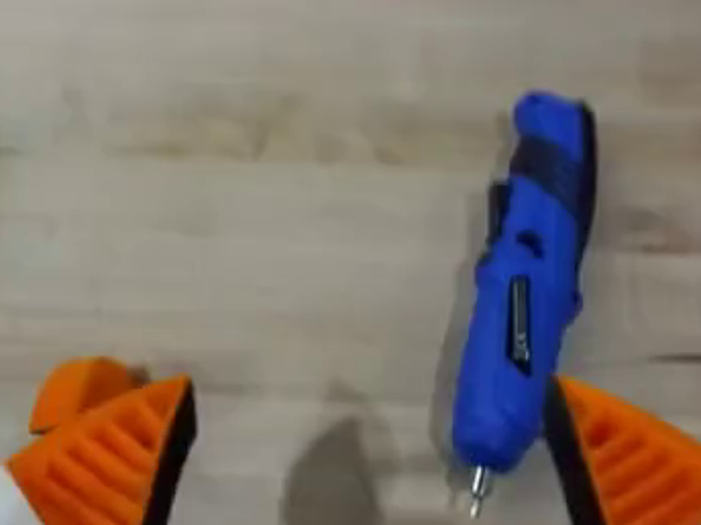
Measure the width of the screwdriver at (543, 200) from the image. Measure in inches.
Approx. 2.0 inches.

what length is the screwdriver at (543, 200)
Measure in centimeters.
Approx. 19.7 centimeters.

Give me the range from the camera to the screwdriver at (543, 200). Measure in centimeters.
Approx. 37.9 centimeters.

